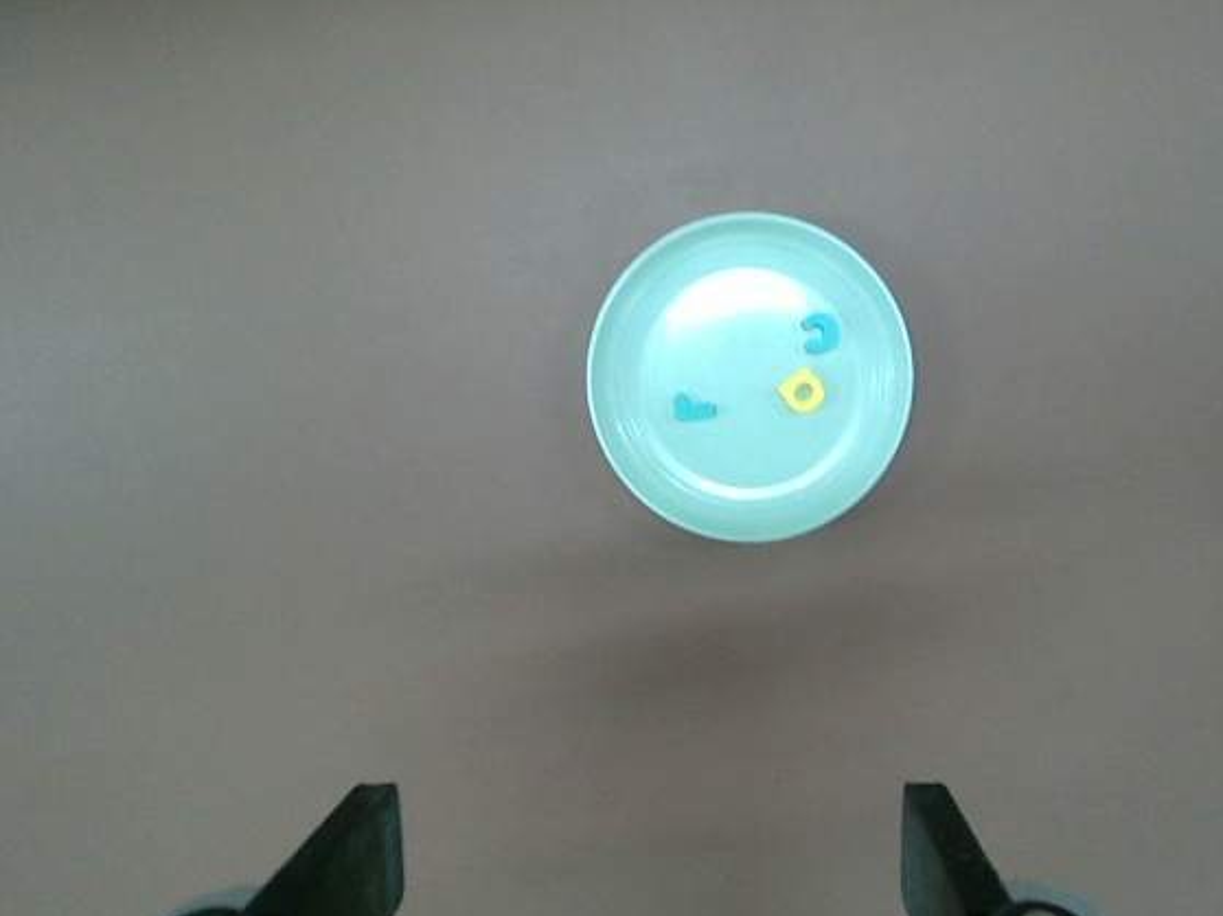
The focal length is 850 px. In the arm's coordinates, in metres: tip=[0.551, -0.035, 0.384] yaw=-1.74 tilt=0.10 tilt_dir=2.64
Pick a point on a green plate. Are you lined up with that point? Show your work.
Green plate: at (748, 373)
Where the gripper would land: (711, 469)
Offset right in the picture ≈ 0.023 m
Offset up in the picture ≈ 0.059 m
Picture right, in the arm's axes = (cos(yaw), sin(yaw)) = (cos(-1.74), sin(-1.74)) = (-0.168, -0.986)
Picture up, in the arm's axes = (-sin(yaw), cos(yaw)) = (0.986, -0.168)
Move = offset right * picture right + offset up * picture up = 0.023 * (-0.168, -0.986) + 0.059 * (0.986, -0.168) = (0.054, -0.033) m
Target = tip + move = (0.551, -0.035) + (0.054, -0.033) = (0.605, -0.068) m
Length of the move = sqrt(0.054^2 + (-0.033)^2) = 0.063 m
Lined up (within 0.02 m)? 0.063 >= 0.02, so no
